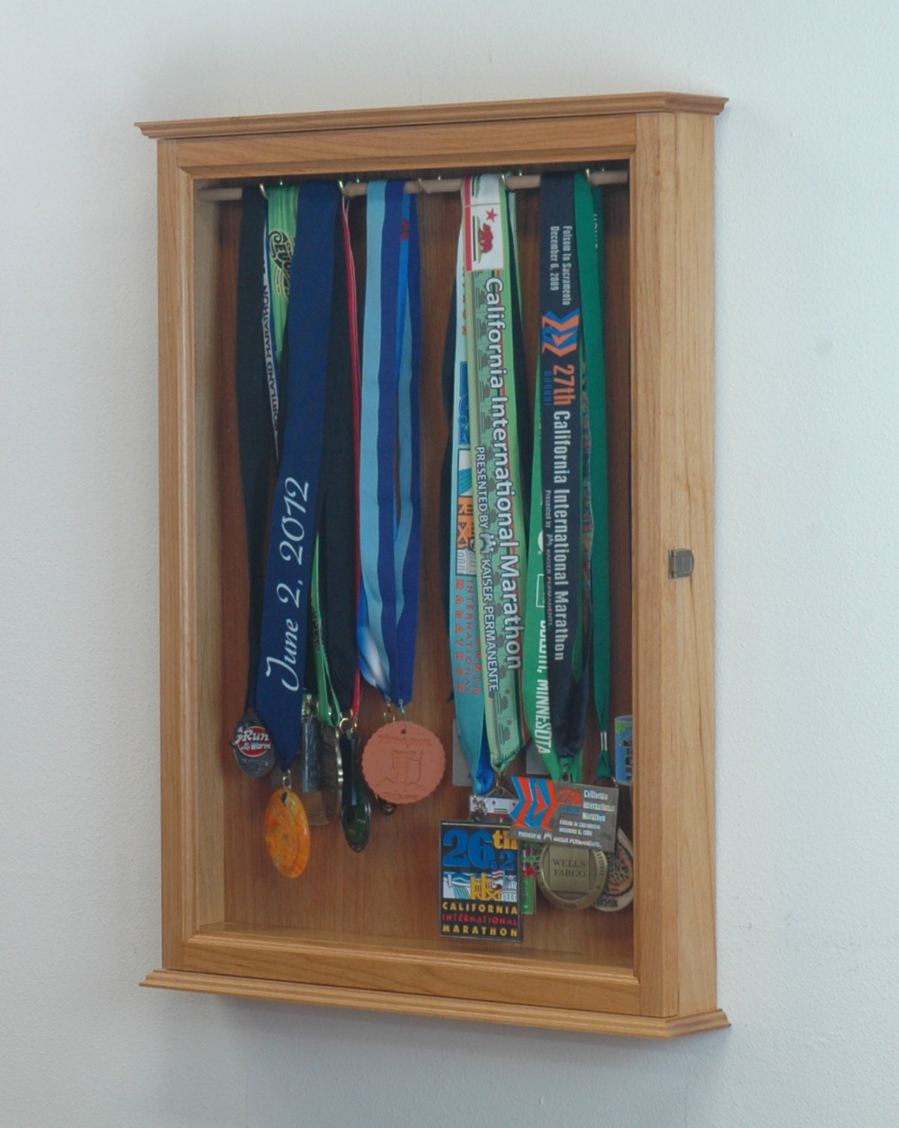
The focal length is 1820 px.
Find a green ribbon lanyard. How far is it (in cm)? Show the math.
Location: (592, 514)
Endpoints: (560, 776), (587, 180)
Size in pixels = sqrt((587 - 560)^2 + (776 - 180)^2) = 597 px
True size ≈ 40.5 cm
Depth = focal length * true size / size in pixels = 1820 * 40.5 / 597 = 123.5 cm
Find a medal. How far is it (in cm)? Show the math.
Location: (392, 492)
Endpoints: (387, 180), (392, 803)
Size in pixels = sqrt((392 - 387)^2 + (803 - 180)^2) = 623 px
True size ≈ 43.3 cm
Depth = focal length * true size / size in pixels = 1820 * 43.3 / 623 = 126.5 cm
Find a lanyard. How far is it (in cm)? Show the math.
Location: (494, 459)
Endpoints: (485, 180), (503, 771)
Size in pixels = sqrt((503 - 485)^2 + (771 - 180)^2) = 591 px
True size ≈ 40.4 cm
Depth = focal length * true size / size in pixels = 1820 * 40.4 / 591 = 124.4 cm
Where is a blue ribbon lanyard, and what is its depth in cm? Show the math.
Location: (297, 471)
Endpoints: (283, 769), (315, 183)
Size in pixels = sqrt((315 - 283)^2 + (769 - 183)^2) = 587 px
True size ≈ 41.0 cm
Depth = focal length * true size / size in pixels = 1820 * 41.0 / 587 = 127.1 cm
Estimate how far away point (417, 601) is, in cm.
127.1
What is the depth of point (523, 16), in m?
1.257
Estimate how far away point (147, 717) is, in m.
1.333
